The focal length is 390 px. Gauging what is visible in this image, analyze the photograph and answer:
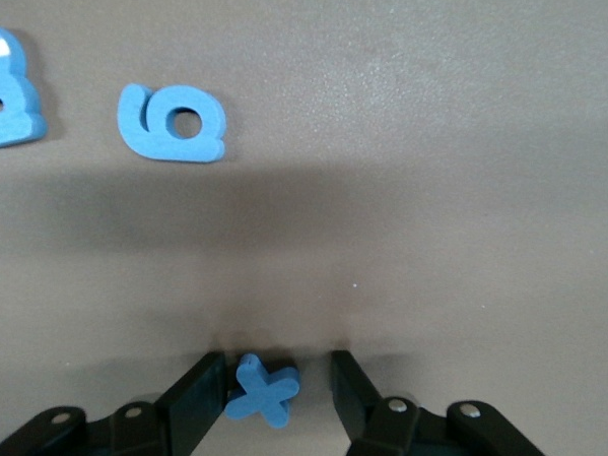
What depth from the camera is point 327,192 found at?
13.5 centimetres

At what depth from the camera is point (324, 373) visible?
14.9 centimetres

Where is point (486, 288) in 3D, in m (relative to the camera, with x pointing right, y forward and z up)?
(0.067, 0.143, -0.022)

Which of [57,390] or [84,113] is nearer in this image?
[84,113]

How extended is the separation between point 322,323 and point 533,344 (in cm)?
8.1

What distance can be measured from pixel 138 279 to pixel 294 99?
0.275ft

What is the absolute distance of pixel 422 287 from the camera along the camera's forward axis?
0.14 m

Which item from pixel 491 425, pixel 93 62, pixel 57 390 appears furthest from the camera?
pixel 57 390

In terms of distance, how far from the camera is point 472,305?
14.4 centimetres

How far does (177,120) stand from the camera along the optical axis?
0.420 ft

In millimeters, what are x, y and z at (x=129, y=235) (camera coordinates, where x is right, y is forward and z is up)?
(-61, 137, -2)

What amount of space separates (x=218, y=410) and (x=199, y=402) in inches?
0.87

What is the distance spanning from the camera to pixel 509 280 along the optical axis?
0.467ft

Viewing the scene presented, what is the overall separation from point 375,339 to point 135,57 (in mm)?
127

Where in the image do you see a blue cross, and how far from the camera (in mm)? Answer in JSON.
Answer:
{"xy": [262, 389], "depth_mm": 142}

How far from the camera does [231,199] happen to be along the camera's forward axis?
0.14m

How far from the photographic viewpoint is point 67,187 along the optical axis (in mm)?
133

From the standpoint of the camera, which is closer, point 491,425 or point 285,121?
point 491,425
